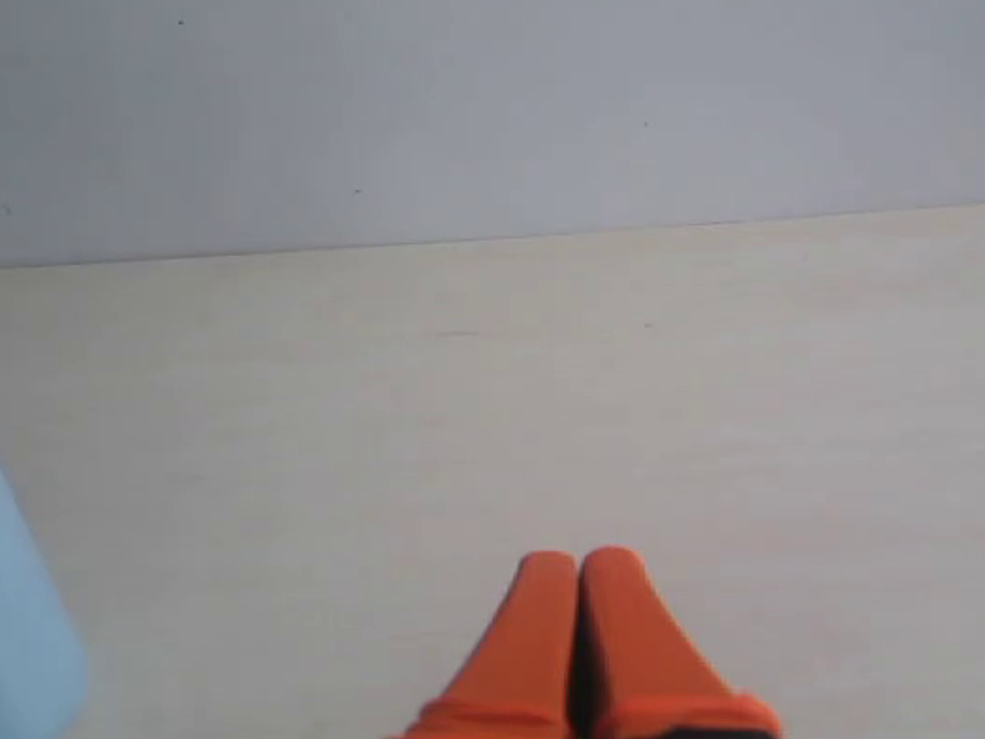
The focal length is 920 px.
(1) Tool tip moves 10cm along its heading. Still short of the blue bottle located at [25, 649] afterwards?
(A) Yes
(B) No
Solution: A
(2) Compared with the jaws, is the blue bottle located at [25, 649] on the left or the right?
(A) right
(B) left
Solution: B
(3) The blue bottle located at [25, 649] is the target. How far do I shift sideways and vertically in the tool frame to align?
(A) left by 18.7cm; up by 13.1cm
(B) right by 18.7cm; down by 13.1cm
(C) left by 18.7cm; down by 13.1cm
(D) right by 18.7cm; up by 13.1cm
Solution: C
